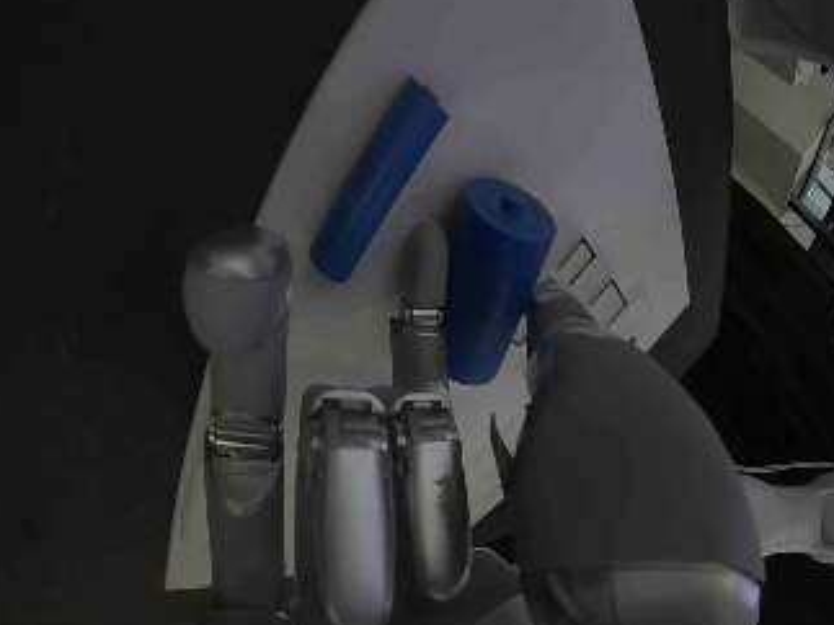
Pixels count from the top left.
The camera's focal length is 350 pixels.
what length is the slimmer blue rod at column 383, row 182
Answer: 2.0 inches.
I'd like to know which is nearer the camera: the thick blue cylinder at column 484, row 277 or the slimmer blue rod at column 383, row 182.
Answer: The slimmer blue rod.
